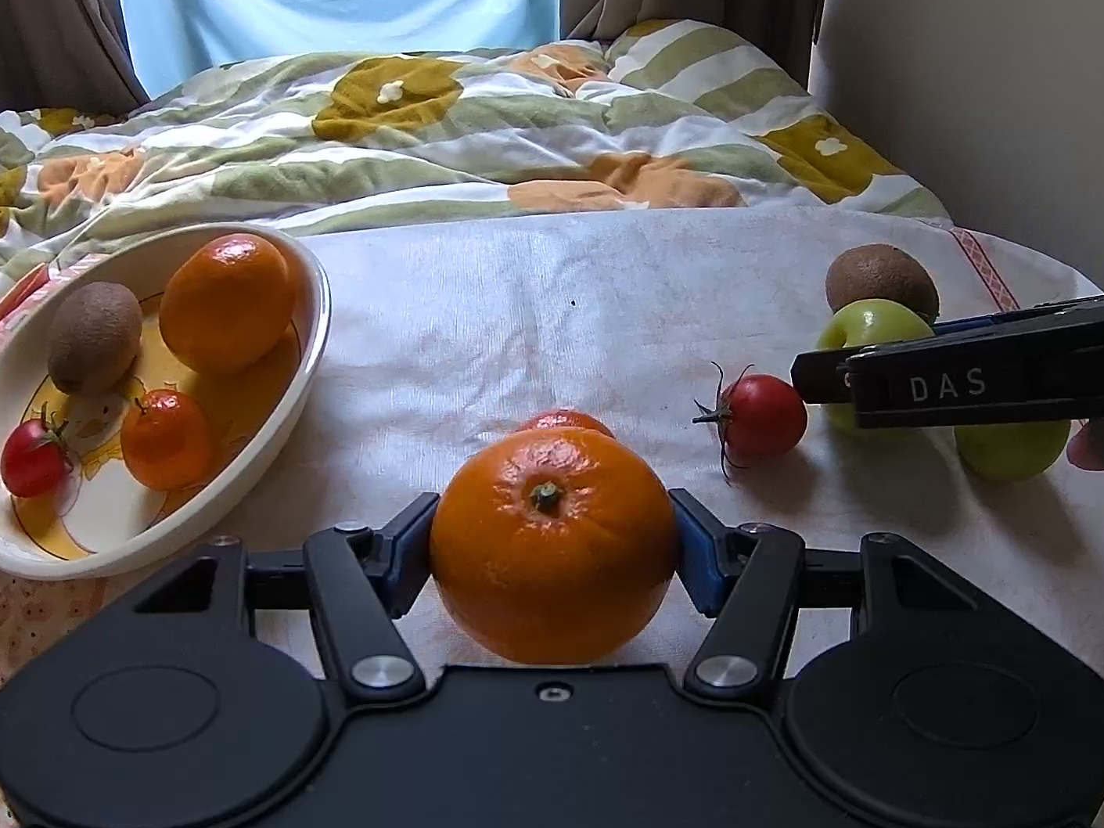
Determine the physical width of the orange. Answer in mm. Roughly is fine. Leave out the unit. 54
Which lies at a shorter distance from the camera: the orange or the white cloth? orange
